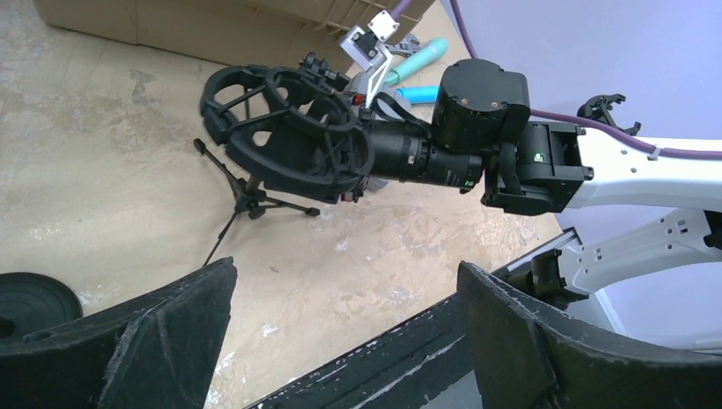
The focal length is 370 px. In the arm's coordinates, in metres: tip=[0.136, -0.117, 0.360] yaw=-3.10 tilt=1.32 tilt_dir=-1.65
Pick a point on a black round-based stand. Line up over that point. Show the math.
Black round-based stand: pixel (38, 302)
Spot straight below the gripper: (223, 344)
Error right in the image ≈ -0.179 m
Error up in the image ≈ 0.028 m
Image right, in the arm's axes = (cos(yaw), sin(yaw)) = (cos(-3.10), sin(-3.10)) = (-0.999, -0.042)
Image up, in the arm's axes = (-sin(yaw), cos(yaw)) = (0.042, -0.999)
Move = error right × image right + error up × image up = -0.179 × (-0.999, -0.042) + 0.028 × (0.042, -0.999) = (0.180, -0.020) m
New position = tip + move = (0.136, -0.117) + (0.180, -0.020) = (0.316, -0.137) m
Distance to move = √(0.180² + (-0.020)²) = 0.181 m
Lined up already (within 0.02 m)? 0.181 ≥ 0.02, so no
